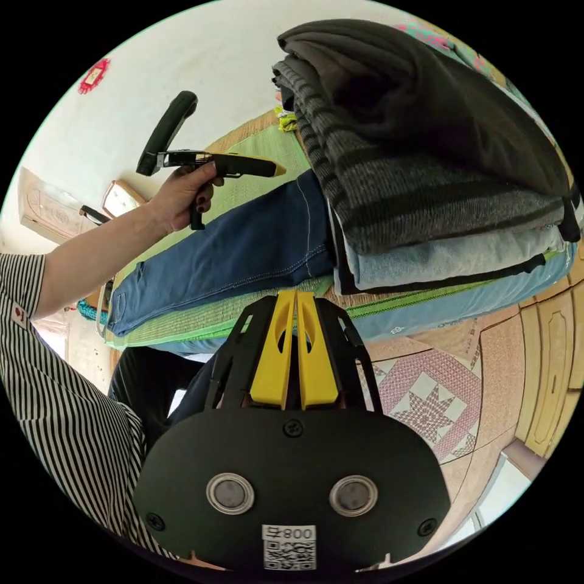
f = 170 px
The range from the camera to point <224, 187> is 41.3 cm.
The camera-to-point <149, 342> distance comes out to 37.5 cm.
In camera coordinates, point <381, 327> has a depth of 27.2 cm.
